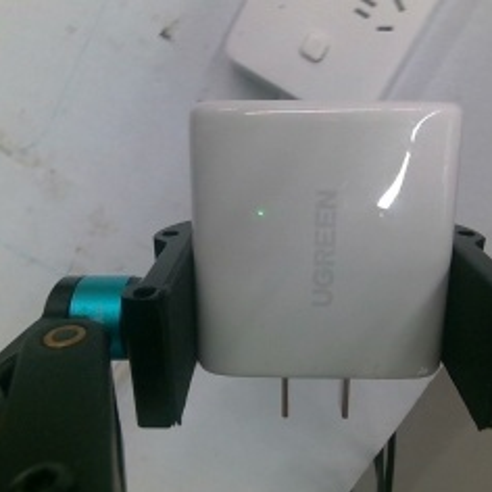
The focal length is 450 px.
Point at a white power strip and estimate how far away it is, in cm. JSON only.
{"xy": [324, 46], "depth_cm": 23.5}
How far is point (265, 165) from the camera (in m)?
0.084
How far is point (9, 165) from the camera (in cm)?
28.7
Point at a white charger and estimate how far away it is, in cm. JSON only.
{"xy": [324, 176], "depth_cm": 8.4}
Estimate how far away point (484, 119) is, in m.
0.265
